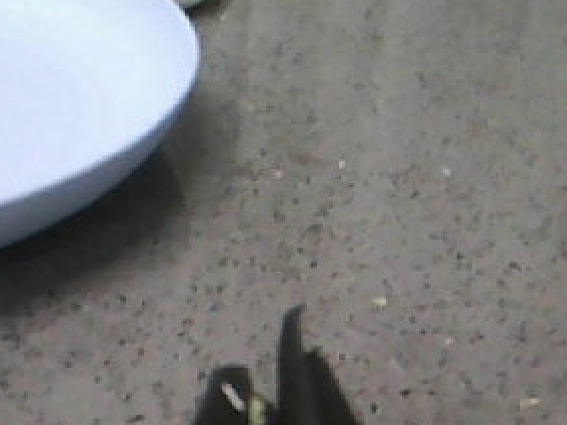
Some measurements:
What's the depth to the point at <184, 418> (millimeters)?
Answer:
210 mm.
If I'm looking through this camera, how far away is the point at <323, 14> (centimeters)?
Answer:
42.8 cm.
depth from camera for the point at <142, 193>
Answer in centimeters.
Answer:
28.6 cm.
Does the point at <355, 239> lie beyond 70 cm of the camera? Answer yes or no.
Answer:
No.
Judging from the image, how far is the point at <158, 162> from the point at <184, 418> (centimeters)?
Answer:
11.2 cm.
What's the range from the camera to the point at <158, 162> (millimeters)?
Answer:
303 mm.
